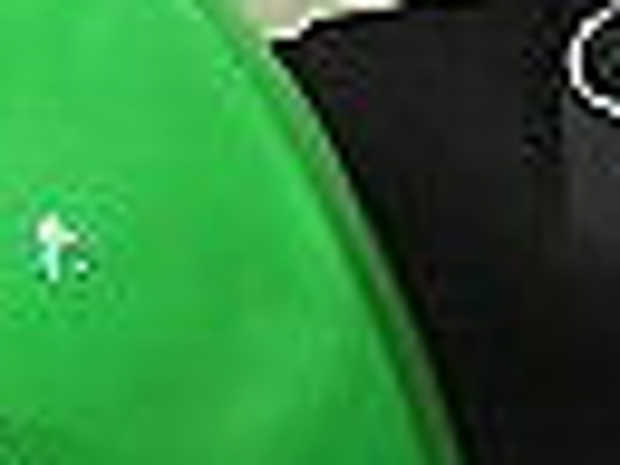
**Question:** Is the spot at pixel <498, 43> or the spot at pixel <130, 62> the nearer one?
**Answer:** Between the spot at pixel <498, 43> and the spot at pixel <130, 62>, the one more in the foreground is the spot at pixel <130, 62>.

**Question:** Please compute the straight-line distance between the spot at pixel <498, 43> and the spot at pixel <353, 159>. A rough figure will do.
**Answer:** The spot at pixel <353, 159> lies at a distance from the spot at pixel <498, 43> of about 0.09m.

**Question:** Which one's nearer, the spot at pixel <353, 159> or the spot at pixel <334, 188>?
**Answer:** Out of the spot at pixel <353, 159> and the spot at pixel <334, 188>, closest to the camera is the spot at pixel <334, 188>.

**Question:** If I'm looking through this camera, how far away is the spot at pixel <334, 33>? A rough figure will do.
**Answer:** The picture puts the spot at pixel <334, 33> at a depth of 0.47m.

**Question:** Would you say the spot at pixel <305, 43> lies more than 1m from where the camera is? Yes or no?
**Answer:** no

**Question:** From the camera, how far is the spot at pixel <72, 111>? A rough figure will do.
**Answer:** Looking through the camera, the spot at pixel <72, 111> is about 0.17m away.

